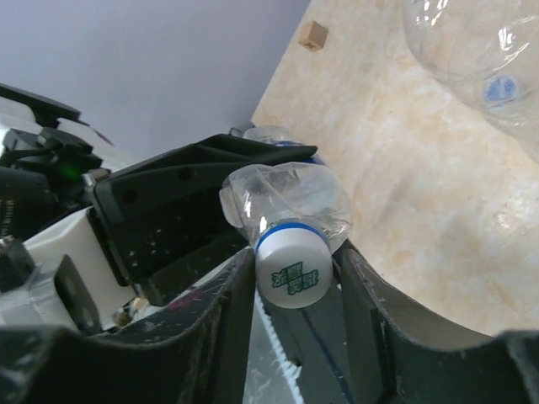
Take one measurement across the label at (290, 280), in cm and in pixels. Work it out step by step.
Actual size ≈ 1.8 cm
Edges: (274, 288), (316, 269)
Size in pixels = √((316 - 274)² + (288 - 269)²) = 46 px
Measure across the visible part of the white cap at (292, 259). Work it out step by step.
Actual size ≈ 3.3 cm
Edges: (289, 222), (298, 308)
Size in pixels = √((298 - 289)² + (308 - 222)²) = 86 px
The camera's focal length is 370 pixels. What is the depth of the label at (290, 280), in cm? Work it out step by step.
Distance = focal length × actual size / size in pixels = 370 × 1.8 / 46 = 14.5 cm
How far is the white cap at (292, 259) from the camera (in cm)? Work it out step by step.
Distance = focal length × actual size / size in pixels = 370 × 3.3 / 86 = 14.2 cm
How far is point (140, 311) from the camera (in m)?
0.888
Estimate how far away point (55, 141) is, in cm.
28.5
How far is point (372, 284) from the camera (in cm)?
10.4
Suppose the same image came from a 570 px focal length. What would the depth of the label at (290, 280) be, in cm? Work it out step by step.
Distance = focal length × actual size / size in pixels = 570 × 1.8 / 46 = 22.3 cm
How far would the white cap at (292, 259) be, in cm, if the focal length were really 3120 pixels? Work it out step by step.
Distance = focal length × actual size / size in pixels = 3120 × 3.3 / 86 = 119.7 cm
